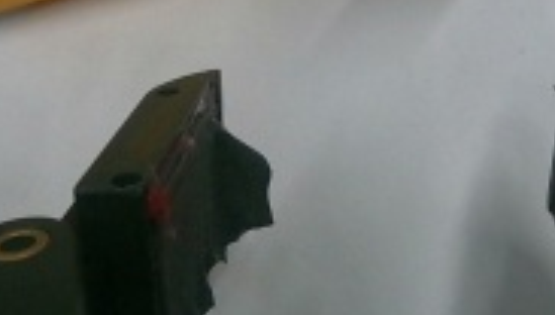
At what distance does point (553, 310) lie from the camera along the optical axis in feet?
0.356

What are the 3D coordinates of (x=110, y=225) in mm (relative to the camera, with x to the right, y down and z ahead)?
(-17, 7, 69)

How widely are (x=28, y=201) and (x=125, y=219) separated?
69mm

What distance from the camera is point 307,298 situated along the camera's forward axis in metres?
0.114

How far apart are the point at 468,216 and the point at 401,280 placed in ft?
0.057

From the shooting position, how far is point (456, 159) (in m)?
0.124

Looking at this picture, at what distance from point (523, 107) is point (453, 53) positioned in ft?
0.062

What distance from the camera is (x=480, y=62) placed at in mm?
134

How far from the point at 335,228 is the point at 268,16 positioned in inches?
2.08

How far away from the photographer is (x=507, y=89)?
130 millimetres

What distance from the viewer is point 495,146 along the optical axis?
0.124 meters

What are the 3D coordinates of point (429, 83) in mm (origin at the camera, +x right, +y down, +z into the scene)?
(31, -15, 133)

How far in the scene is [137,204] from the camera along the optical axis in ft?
0.222

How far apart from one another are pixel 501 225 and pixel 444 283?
0.050 feet

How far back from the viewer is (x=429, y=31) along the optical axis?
14.0cm

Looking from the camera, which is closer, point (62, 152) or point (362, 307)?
point (362, 307)

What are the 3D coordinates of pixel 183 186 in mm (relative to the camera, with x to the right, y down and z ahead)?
(-10, 3, 76)

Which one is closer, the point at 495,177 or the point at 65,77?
the point at 495,177

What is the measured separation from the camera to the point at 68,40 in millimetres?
149

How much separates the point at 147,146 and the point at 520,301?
0.229 feet
